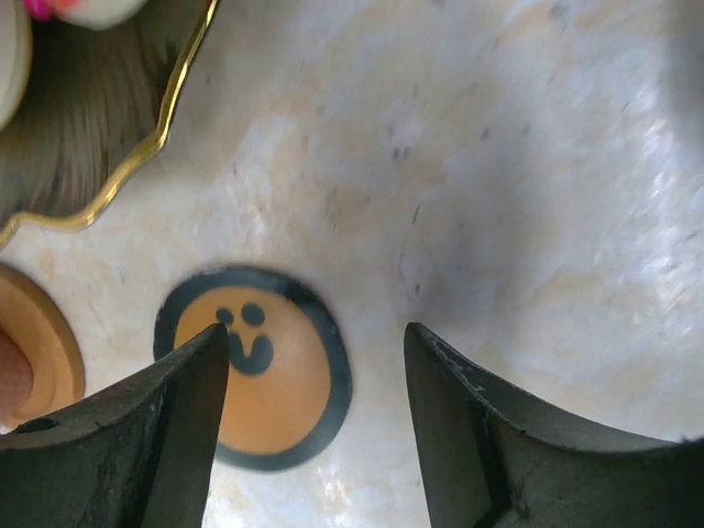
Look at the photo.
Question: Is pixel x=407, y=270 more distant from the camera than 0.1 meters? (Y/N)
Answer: Y

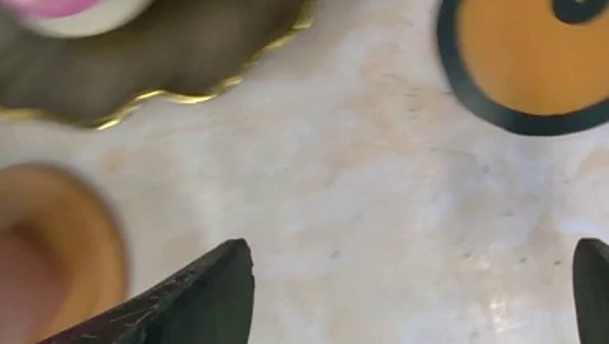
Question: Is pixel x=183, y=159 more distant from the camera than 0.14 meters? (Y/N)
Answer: Y

